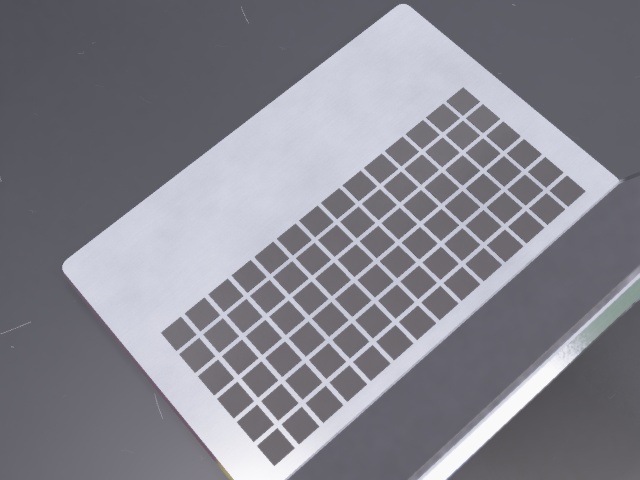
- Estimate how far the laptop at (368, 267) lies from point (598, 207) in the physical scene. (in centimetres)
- ~14.6 cm.
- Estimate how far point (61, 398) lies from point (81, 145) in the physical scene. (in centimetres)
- ~18.3 cm.
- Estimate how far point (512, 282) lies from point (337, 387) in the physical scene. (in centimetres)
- ~12.3 cm.
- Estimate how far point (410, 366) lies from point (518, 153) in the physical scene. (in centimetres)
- ~16.3 cm.
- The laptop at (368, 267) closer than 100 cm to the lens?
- Yep.
